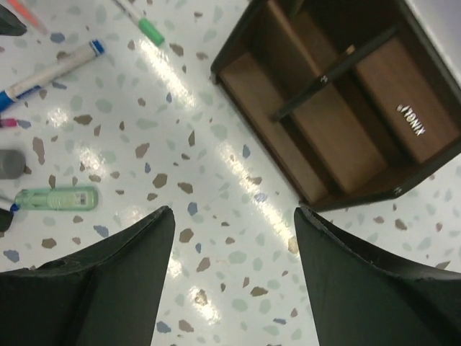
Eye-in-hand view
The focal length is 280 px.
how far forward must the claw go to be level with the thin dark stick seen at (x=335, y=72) Estimated 109 millimeters.
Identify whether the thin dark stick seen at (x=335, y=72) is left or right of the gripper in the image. Right!
